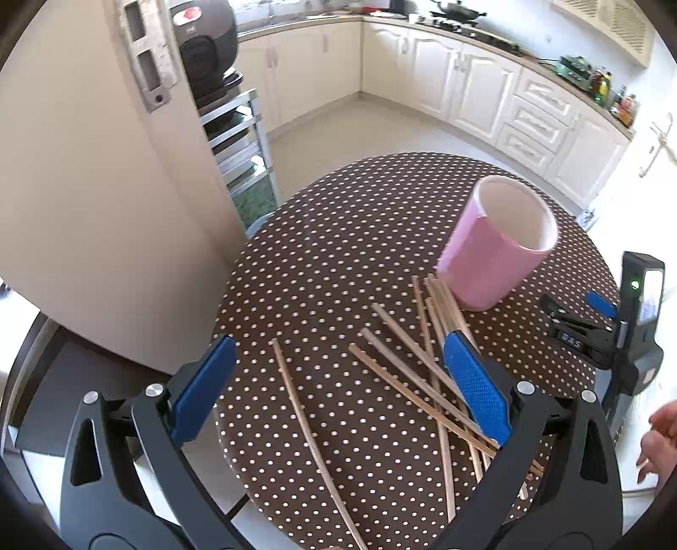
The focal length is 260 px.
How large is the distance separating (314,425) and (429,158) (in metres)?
0.370

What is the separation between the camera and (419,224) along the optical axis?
0.287 m

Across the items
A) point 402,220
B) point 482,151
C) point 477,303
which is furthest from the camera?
point 482,151

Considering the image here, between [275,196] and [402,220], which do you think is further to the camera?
[275,196]

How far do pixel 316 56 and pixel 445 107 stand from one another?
945mm

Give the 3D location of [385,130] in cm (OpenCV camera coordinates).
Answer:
(29.9, -87.3, 156.6)

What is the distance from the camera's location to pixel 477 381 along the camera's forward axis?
75 mm

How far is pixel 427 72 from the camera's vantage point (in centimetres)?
136.2

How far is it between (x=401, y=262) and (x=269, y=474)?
236 millimetres

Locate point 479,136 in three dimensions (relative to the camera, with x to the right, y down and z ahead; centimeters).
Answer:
(95.5, -86.1, 146.1)

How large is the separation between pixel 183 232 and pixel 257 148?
62.4cm

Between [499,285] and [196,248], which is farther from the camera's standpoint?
[196,248]

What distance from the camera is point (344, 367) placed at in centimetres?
20.8

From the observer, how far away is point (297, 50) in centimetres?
118.0

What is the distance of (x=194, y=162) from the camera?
0.238 metres

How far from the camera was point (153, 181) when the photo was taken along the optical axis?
0.669 ft

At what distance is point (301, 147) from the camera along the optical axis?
1469 millimetres

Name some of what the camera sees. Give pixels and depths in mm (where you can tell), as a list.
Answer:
- cream door (85, 169)
- black appliance (207, 50)
- brown polka-dot table (338, 254): 266 mm
